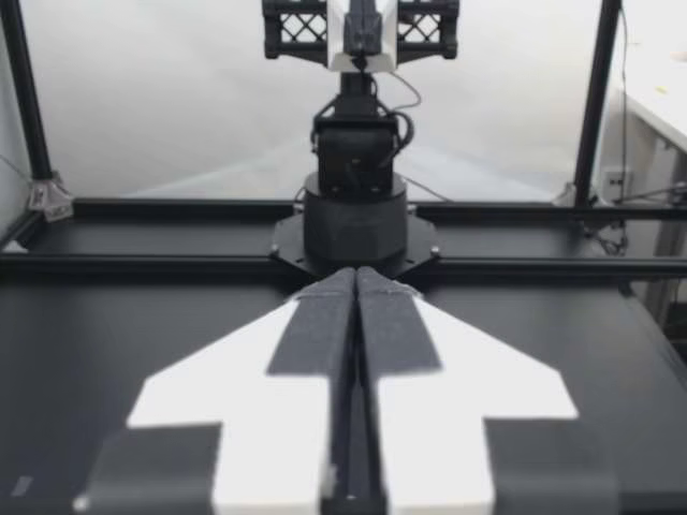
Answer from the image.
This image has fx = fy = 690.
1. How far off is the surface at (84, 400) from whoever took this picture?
59.0 cm.
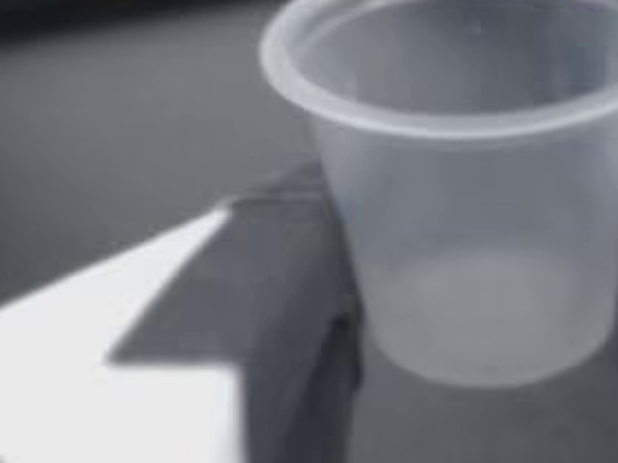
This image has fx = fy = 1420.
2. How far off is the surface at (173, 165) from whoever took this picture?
49.2 cm.
